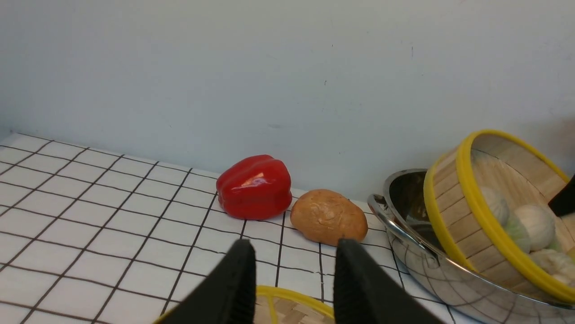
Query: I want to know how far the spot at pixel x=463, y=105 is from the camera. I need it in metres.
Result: 0.547 m.
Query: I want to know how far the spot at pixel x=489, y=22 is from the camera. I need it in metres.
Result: 0.496 m.
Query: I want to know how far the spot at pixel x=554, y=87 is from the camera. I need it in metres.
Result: 0.539 m.
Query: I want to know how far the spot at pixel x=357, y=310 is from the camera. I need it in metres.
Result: 0.092 m.
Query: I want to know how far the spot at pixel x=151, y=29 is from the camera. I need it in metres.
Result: 0.492 m.
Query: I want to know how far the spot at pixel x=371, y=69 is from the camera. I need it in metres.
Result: 0.519 m.
